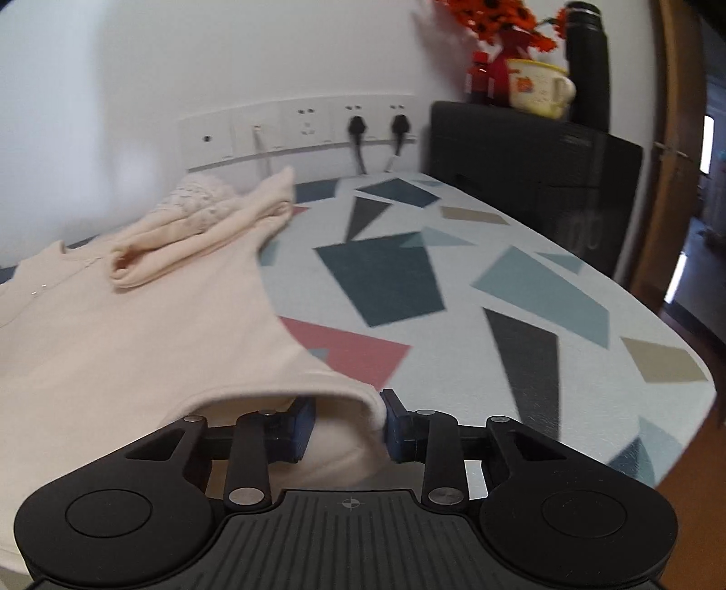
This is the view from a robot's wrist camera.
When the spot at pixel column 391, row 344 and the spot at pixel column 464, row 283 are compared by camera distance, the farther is the spot at pixel column 464, row 283.
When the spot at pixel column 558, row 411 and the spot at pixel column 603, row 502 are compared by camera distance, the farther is the spot at pixel column 558, row 411.
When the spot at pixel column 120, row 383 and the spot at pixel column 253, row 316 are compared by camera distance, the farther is the spot at pixel column 253, row 316.
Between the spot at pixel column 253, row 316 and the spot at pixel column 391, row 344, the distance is 9.7cm.
